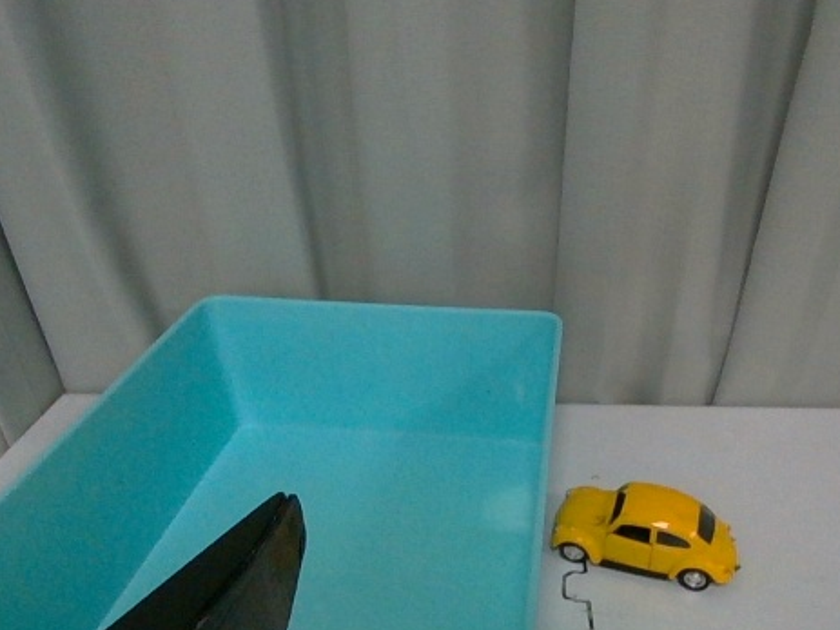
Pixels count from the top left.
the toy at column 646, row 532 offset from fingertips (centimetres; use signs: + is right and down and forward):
6.3, 22.0, 21.7
